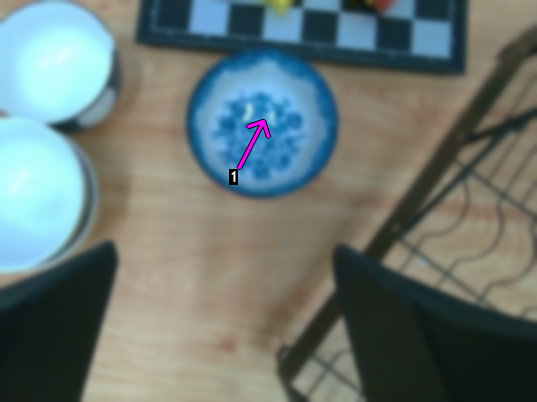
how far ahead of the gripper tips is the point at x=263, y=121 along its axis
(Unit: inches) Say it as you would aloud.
seven inches
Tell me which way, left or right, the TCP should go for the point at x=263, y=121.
right
